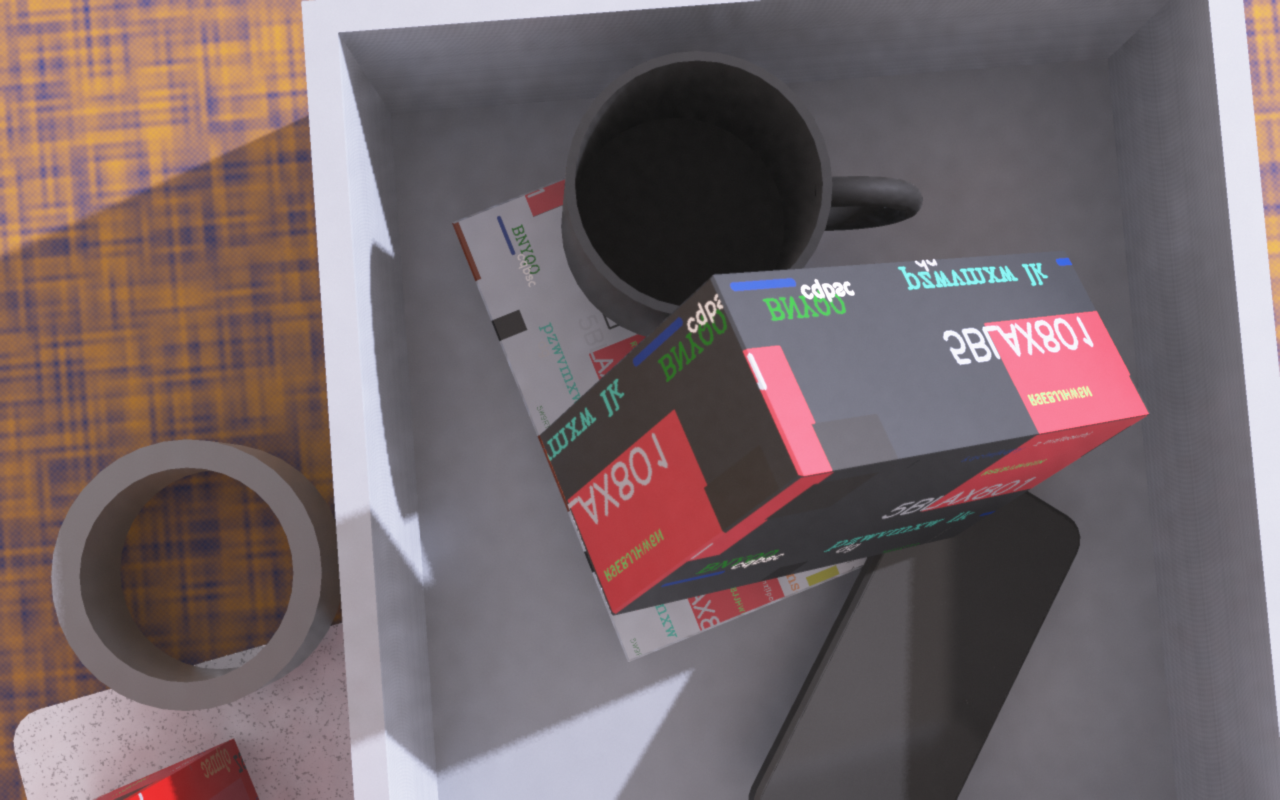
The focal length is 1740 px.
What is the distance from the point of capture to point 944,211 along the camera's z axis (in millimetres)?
668

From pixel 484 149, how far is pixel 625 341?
0.336ft

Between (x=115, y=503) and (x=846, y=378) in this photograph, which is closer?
(x=846, y=378)

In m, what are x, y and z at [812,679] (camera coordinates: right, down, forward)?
(0.061, 0.098, 0.609)

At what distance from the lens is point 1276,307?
0.671 meters

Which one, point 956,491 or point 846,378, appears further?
point 956,491

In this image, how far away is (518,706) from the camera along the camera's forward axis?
658mm

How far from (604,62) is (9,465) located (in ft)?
0.908

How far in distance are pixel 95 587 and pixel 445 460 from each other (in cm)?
13.6

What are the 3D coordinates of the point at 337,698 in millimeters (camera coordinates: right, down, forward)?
(-115, 114, 661)

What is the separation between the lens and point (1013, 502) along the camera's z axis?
0.631 m

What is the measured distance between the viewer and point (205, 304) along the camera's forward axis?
67.2 centimetres

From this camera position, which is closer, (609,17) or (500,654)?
(609,17)

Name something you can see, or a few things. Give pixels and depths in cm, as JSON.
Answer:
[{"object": "mug", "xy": [703, 185], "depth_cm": 62.5}]

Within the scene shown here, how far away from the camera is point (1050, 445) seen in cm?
53.2

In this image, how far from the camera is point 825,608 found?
66.0 cm

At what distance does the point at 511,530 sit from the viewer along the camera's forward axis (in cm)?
66.2

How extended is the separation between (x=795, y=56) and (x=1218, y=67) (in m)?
0.151
